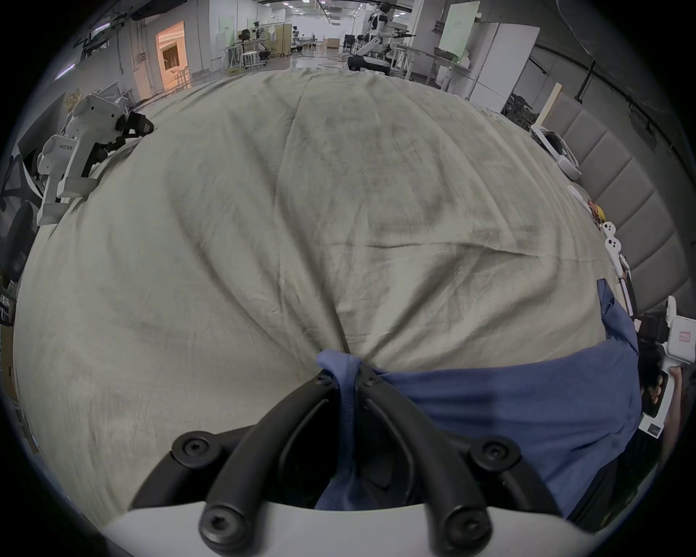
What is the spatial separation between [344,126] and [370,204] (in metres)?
0.135

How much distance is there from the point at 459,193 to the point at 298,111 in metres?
0.224

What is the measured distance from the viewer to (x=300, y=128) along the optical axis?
0.180 meters

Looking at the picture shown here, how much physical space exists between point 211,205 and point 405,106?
353 mm

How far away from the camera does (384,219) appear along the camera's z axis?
5.22 inches

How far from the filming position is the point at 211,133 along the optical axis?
172 mm

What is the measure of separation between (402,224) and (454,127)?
0.304m

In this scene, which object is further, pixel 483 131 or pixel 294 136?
pixel 483 131

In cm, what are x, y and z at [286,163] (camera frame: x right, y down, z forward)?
(-5.1, -9.7, 14.9)

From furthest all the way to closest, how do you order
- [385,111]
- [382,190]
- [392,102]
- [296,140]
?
[392,102] → [385,111] → [296,140] → [382,190]

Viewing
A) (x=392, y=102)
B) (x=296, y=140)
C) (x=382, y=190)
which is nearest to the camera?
(x=382, y=190)

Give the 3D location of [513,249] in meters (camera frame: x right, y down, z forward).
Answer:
(0.149, -0.027, 0.145)

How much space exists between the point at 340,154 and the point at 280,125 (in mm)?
97

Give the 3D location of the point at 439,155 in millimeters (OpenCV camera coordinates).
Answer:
(105, -142, 192)

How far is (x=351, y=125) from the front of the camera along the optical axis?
196mm

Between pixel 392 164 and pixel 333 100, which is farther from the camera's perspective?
pixel 333 100

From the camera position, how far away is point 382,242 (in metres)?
0.127

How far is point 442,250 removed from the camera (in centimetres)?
12.9

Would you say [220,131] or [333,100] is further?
[333,100]

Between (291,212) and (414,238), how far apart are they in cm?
8.2

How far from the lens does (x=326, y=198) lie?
0.440 feet

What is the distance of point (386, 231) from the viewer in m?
0.129

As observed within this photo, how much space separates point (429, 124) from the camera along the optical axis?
9.45 inches
